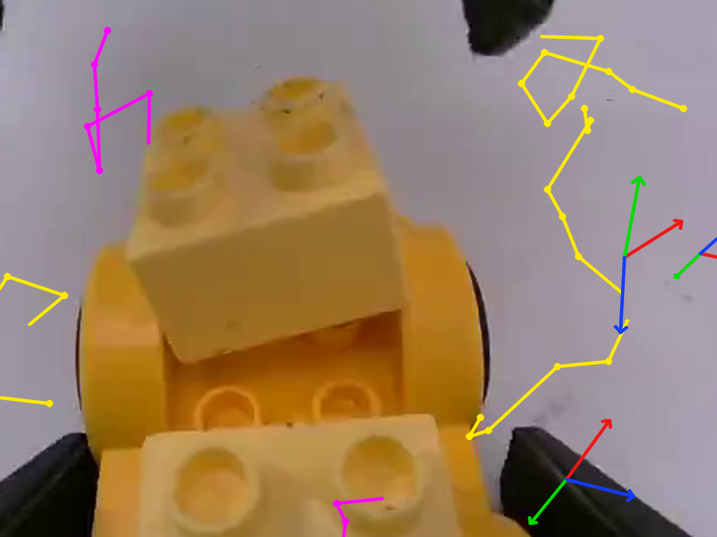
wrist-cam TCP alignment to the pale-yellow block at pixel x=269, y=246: left: 0.4 centimetres and up: 3.9 centimetres
